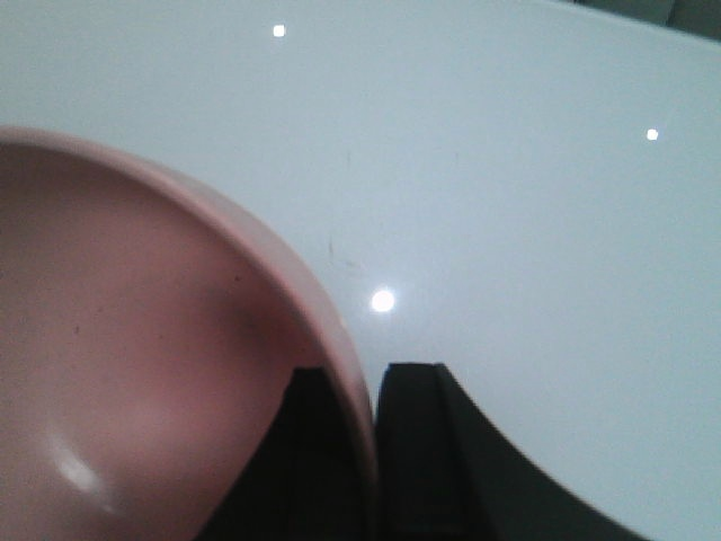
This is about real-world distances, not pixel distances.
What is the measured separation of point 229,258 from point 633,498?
0.262m

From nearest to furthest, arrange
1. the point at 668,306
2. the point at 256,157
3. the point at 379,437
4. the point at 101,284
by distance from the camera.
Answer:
the point at 379,437
the point at 101,284
the point at 668,306
the point at 256,157

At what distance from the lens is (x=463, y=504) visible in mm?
77

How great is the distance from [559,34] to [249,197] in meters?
0.326

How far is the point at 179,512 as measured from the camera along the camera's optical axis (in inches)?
5.89

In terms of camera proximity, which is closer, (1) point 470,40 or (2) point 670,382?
(2) point 670,382

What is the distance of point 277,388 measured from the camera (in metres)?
0.153

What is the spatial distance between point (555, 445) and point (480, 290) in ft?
0.340

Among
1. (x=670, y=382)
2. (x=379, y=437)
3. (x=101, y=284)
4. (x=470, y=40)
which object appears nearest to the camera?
(x=379, y=437)

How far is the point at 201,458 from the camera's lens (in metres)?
0.154

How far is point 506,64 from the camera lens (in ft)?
1.609

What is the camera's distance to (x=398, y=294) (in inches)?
14.31

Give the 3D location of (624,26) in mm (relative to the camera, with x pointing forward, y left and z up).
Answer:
(518, -247, 214)

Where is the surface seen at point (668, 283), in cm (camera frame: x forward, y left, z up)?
(36.4, -20.3, -1.7)

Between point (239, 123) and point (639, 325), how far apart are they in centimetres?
33.0

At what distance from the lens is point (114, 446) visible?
0.154 meters

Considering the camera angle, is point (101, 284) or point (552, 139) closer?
point (101, 284)

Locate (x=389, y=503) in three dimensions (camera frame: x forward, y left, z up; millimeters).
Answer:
(77, -4, -34)

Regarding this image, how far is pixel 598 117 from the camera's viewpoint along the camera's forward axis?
0.450 metres

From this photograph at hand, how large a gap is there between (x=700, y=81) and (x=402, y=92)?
0.251 metres

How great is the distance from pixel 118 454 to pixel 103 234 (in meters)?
0.061

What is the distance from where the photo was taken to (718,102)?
18.01 inches

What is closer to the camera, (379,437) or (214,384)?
(379,437)
